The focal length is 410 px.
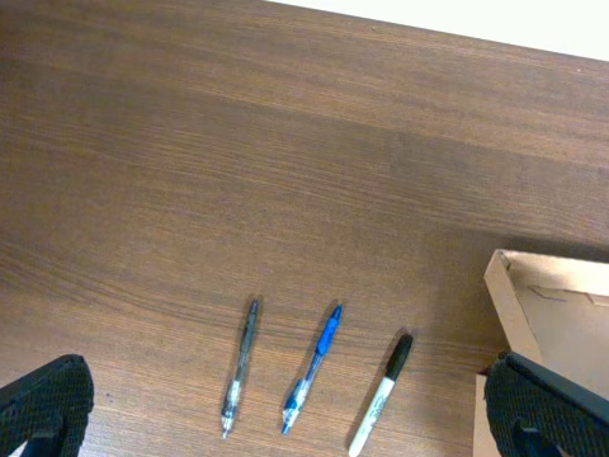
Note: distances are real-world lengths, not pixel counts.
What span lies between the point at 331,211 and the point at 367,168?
2.70 inches

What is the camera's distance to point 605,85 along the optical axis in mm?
526

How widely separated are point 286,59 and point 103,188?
0.275 m

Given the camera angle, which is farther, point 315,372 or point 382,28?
point 382,28

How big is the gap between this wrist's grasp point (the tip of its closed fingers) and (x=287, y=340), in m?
0.364

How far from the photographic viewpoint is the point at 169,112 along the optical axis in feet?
1.646

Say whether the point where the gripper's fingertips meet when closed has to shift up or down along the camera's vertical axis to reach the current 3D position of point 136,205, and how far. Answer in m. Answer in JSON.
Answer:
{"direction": "up", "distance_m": 0.061}

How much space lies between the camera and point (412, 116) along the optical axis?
0.510 metres

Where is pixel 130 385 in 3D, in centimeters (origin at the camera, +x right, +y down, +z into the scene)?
(-18.6, 16.7, 43.2)

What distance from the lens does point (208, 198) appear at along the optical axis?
1.573 ft

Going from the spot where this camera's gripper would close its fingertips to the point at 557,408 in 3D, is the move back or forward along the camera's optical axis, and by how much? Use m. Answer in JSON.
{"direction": "back", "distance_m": 0.023}

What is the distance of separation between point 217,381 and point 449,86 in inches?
17.54

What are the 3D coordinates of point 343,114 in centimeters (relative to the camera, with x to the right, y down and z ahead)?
(4.7, -13.9, 50.7)

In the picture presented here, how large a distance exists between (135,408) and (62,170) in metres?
0.286

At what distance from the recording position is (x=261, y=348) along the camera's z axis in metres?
0.445

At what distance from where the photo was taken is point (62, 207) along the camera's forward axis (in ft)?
1.549

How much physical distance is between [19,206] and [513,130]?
0.599 meters

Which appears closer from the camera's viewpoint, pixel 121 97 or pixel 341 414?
pixel 341 414

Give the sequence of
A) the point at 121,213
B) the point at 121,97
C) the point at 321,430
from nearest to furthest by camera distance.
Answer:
1. the point at 321,430
2. the point at 121,213
3. the point at 121,97

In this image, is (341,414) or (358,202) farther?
(358,202)

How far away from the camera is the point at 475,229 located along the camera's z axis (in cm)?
48.1

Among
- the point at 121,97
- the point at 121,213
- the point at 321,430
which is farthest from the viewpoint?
the point at 121,97

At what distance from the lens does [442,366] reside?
447mm

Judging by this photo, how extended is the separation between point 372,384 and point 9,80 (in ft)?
1.874

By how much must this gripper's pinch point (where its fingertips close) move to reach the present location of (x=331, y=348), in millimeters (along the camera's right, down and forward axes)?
(32, 96, 352)

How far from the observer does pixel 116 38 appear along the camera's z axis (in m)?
0.522

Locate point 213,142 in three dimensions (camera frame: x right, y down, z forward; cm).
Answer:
(-11.0, -10.3, 49.5)
